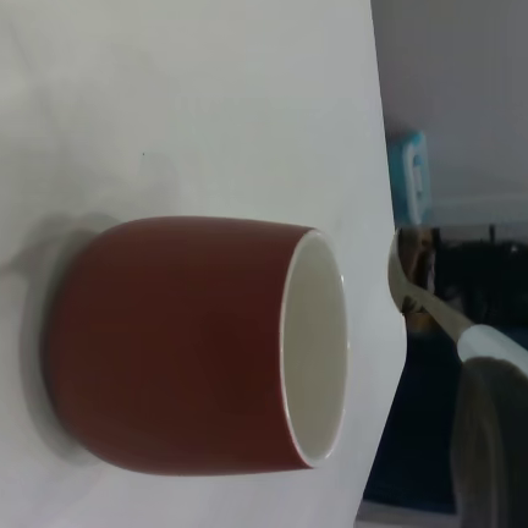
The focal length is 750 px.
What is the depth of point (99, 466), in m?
0.285
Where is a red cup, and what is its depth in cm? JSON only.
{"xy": [198, 345], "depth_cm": 22.4}
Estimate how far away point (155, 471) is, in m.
0.254
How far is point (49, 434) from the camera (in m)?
0.259
